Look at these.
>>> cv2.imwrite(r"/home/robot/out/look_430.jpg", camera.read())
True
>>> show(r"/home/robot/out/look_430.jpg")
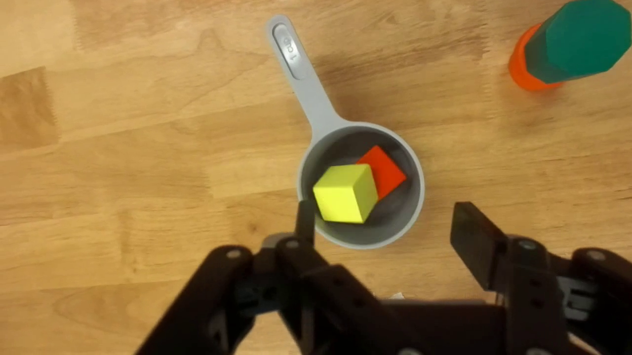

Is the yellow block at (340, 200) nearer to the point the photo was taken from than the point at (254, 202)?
Yep

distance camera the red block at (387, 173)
About 26.3 centimetres

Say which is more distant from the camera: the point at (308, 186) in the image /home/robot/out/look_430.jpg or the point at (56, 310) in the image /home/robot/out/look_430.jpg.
The point at (56, 310) in the image /home/robot/out/look_430.jpg

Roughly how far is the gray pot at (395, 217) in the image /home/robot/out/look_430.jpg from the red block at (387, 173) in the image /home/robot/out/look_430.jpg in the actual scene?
About 3.6 centimetres

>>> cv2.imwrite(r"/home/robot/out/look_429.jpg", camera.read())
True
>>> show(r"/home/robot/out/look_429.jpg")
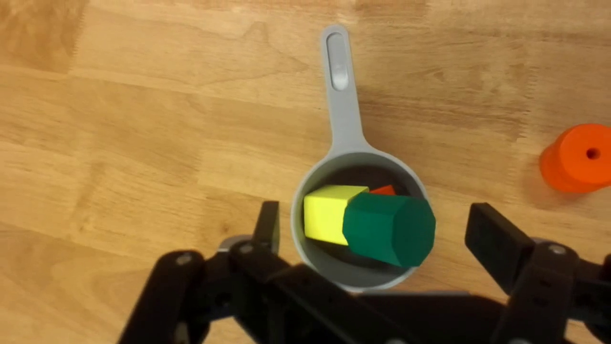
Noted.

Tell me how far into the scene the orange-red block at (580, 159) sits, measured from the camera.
About 20.6 centimetres

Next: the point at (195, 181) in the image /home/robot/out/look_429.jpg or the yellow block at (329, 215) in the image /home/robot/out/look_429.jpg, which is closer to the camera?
The yellow block at (329, 215) in the image /home/robot/out/look_429.jpg

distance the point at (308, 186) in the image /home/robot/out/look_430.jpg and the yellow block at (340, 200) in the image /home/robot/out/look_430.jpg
About 3.0 centimetres

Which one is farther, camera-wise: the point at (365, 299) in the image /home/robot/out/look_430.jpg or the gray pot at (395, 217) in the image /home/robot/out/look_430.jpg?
The gray pot at (395, 217) in the image /home/robot/out/look_430.jpg

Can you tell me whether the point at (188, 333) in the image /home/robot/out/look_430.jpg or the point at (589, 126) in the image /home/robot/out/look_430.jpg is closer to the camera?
The point at (188, 333) in the image /home/robot/out/look_430.jpg

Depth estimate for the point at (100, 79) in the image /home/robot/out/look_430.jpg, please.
About 34.7 centimetres

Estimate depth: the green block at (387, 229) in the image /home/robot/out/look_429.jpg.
About 17.8 centimetres

